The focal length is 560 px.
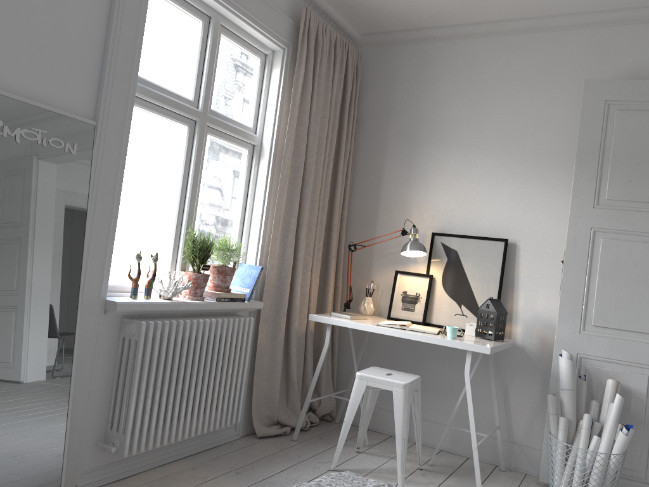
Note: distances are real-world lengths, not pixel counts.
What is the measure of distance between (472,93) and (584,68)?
0.68 m

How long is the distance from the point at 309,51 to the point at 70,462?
257 centimetres

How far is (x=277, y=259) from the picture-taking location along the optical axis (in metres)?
3.41

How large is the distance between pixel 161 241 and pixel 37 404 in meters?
1.01

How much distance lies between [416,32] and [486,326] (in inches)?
81.2

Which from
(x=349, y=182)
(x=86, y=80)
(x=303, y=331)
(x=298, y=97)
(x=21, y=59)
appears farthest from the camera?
(x=349, y=182)

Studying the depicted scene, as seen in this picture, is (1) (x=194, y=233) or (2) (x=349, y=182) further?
(2) (x=349, y=182)

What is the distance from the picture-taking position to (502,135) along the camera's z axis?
11.9 ft

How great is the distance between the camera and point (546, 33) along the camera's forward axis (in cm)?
356

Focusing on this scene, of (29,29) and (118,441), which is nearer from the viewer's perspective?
(29,29)

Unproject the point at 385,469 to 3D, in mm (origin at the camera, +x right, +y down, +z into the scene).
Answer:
(337, 1269, 3131)

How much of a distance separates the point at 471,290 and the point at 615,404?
103 centimetres

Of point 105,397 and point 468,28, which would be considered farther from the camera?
point 468,28

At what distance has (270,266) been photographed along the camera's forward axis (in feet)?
11.0

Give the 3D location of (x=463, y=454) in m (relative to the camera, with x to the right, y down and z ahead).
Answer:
(0.88, 1.35, 3.56)

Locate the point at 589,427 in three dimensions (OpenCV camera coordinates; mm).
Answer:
(1394, 974, 2953)

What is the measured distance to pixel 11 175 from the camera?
6.53ft

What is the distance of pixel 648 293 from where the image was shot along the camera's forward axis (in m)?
3.08

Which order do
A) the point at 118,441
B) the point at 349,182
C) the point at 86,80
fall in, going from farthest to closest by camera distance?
the point at 349,182 > the point at 118,441 > the point at 86,80

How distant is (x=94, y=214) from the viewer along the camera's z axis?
2.32 meters

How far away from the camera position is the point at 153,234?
9.21 ft

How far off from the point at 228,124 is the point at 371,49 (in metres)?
1.55

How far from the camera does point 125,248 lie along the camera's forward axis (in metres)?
2.67
